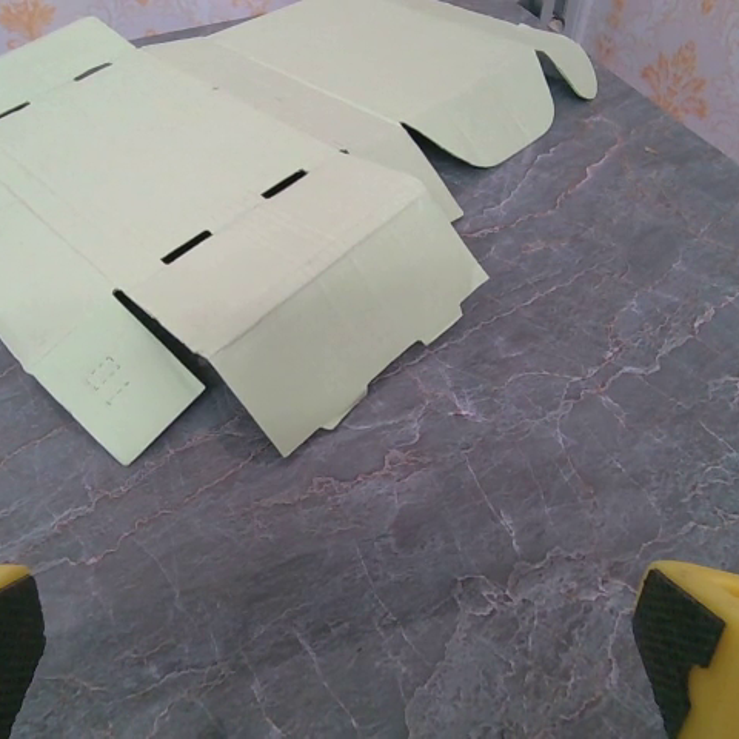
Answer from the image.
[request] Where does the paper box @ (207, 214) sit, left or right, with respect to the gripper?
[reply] Left
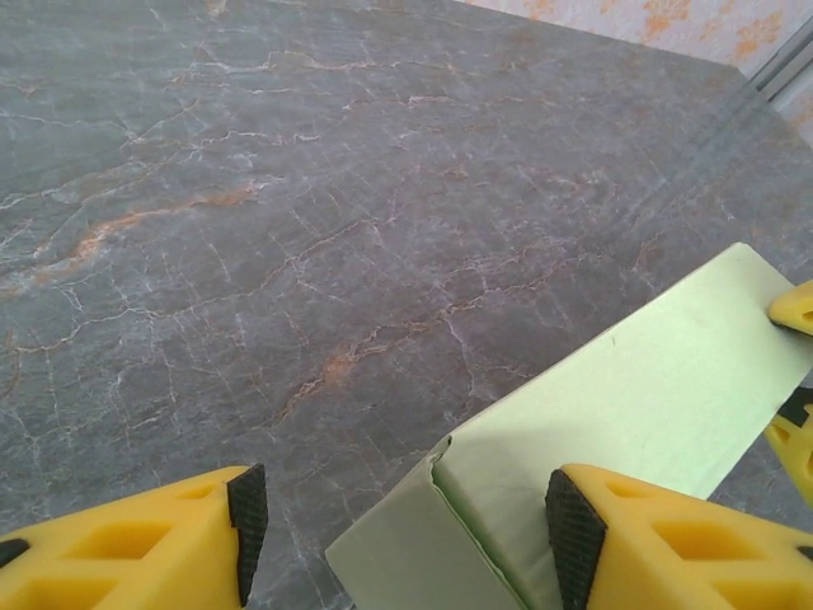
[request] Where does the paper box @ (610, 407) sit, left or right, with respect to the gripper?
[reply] Right
